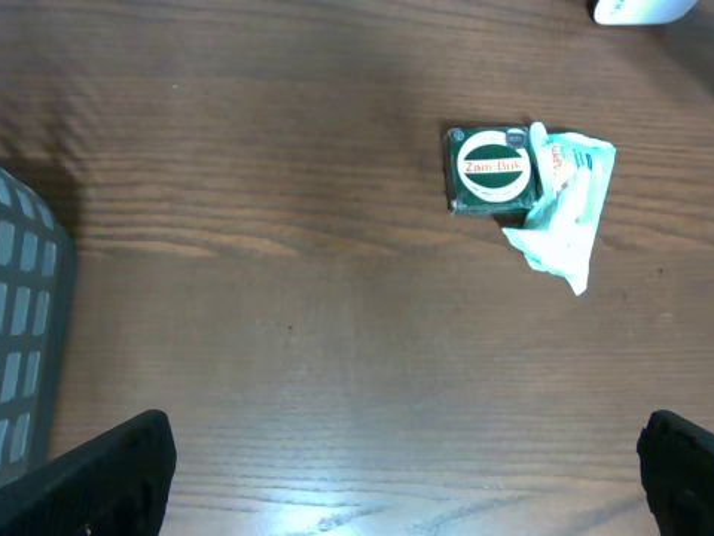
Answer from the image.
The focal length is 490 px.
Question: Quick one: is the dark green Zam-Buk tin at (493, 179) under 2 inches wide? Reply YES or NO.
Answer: NO

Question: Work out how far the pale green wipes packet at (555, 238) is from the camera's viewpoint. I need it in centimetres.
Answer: 34.6 centimetres

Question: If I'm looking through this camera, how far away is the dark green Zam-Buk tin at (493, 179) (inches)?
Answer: 14.2 inches

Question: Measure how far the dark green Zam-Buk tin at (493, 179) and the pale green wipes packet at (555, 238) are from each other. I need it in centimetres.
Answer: 6.4 centimetres

